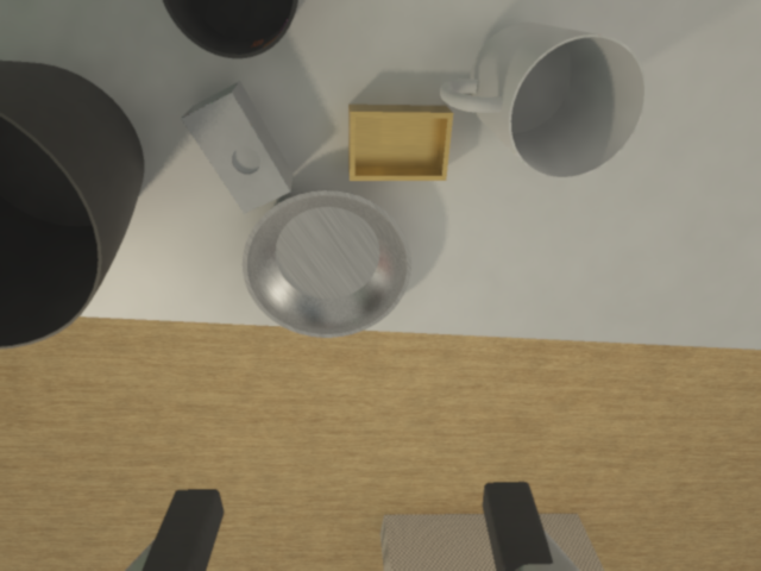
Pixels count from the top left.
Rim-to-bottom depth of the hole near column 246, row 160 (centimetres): 0.4
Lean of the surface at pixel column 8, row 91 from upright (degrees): 4
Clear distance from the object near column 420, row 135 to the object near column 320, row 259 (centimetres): 0.9
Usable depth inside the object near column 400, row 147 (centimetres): 2.3
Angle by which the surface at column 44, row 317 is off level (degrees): 86
